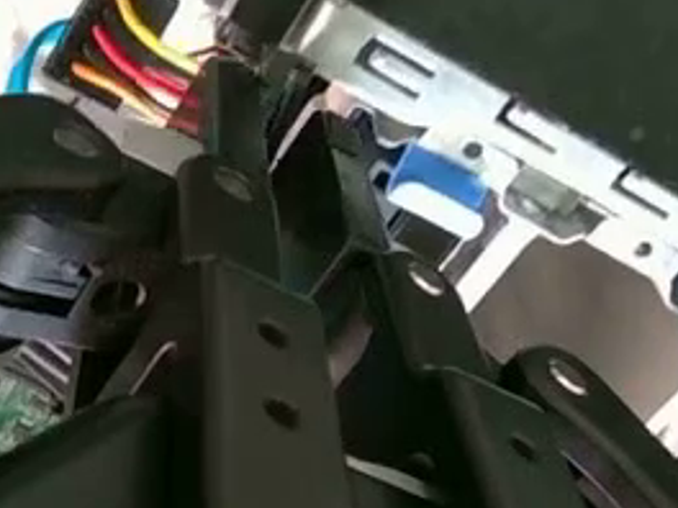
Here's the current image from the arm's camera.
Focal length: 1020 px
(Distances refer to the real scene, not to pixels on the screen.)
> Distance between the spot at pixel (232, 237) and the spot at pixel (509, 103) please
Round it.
Best guess: 0.06 m.
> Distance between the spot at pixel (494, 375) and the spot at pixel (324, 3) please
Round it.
Best guess: 0.06 m.
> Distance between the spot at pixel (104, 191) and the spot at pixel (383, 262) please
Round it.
Best guess: 0.04 m.
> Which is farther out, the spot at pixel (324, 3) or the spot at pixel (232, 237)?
It would be the spot at pixel (324, 3).
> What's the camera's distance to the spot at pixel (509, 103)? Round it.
It's about 0.16 m away.
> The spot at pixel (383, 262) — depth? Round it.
Approximately 0.14 m.
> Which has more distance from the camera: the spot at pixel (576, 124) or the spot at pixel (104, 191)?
The farther one is the spot at pixel (576, 124).
